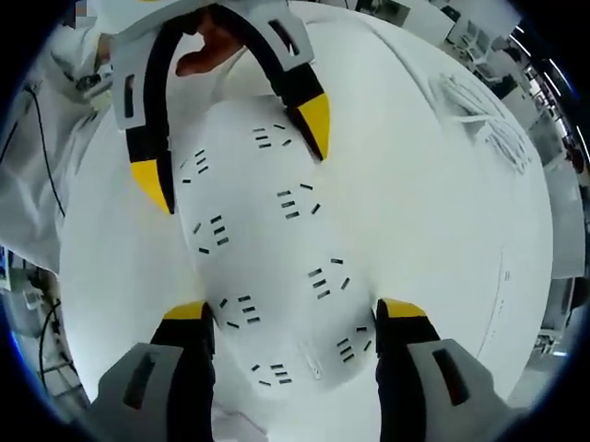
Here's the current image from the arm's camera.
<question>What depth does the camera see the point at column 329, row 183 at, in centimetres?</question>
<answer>I'd say 14 centimetres.</answer>
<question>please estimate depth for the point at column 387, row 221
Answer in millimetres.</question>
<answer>About 135 millimetres from the camera.</answer>
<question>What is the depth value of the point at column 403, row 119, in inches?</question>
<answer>I'd estimate 6 inches.</answer>
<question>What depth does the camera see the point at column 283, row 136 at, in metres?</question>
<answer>0.12 metres from the camera.</answer>
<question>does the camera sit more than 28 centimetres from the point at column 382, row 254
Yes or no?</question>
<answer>No</answer>
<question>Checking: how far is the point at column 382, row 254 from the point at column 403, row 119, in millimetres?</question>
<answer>It comes to 136 millimetres.</answer>
